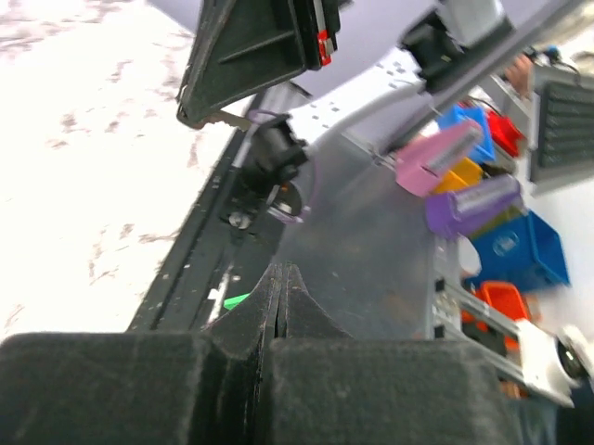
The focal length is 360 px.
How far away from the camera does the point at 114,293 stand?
451 millimetres

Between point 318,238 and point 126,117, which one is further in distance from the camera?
point 318,238

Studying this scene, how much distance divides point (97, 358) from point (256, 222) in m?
0.578

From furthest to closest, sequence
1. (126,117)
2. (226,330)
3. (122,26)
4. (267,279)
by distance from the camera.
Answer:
(122,26) > (126,117) > (267,279) > (226,330)

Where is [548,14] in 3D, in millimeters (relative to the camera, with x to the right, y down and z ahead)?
(399, -340, 575)

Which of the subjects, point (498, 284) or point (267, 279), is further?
point (498, 284)

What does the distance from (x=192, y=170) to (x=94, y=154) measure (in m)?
0.141

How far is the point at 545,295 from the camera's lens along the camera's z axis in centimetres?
219.4

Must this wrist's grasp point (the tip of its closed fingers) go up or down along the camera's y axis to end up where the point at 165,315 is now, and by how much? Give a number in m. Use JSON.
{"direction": "down", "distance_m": 0.098}

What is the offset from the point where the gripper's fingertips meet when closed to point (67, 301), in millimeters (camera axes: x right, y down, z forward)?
(-264, 68, 270)

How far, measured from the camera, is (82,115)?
0.520 m

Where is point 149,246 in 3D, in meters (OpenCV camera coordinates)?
(-0.206, 0.026, 0.499)

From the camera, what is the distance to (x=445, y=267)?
33.61 inches

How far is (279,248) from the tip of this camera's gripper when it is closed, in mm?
467

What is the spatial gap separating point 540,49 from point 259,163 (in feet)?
3.706

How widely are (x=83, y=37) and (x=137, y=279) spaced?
0.408 meters

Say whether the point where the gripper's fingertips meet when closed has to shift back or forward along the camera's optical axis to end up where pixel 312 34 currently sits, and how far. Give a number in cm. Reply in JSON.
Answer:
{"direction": "forward", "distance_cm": 6.4}

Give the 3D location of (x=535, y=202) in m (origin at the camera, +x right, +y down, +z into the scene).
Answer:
(1.641, -0.169, 2.497)

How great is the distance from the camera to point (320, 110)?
0.521 m

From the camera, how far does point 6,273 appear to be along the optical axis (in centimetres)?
39.9

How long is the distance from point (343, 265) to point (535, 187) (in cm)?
33.6

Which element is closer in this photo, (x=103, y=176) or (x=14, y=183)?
(x=14, y=183)

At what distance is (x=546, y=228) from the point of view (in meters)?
2.217

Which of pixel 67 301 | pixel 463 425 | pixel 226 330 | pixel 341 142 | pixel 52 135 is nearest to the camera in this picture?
pixel 463 425

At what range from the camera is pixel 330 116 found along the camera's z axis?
51.5 centimetres

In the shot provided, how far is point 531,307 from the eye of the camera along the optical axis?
85.77 inches

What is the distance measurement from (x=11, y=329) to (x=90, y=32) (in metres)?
0.472
